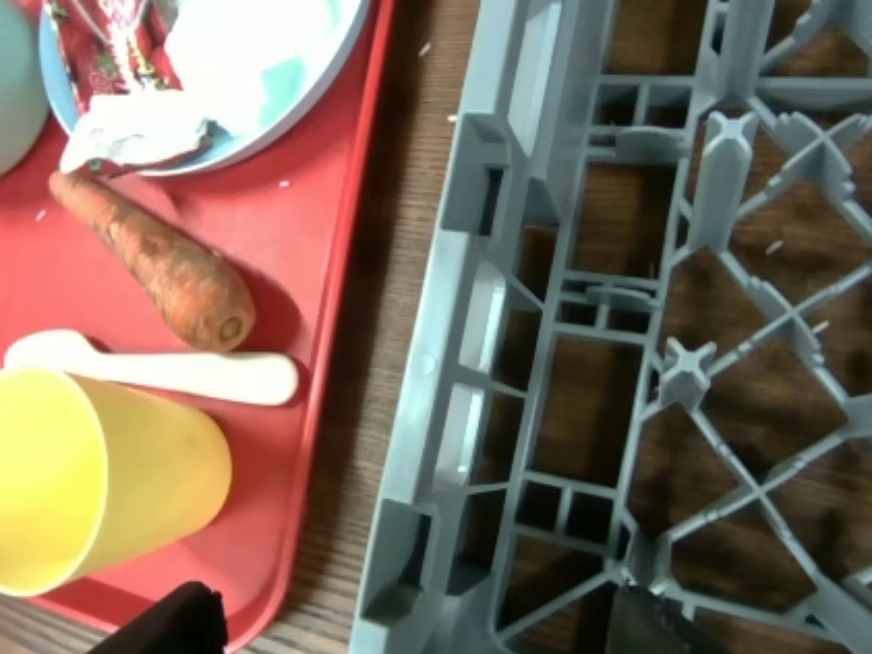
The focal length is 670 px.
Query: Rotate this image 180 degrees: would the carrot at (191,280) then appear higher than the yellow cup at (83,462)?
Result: No.
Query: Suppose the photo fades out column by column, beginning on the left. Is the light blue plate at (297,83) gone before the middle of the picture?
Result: Yes.
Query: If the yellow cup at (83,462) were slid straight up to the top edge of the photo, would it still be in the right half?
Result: No.
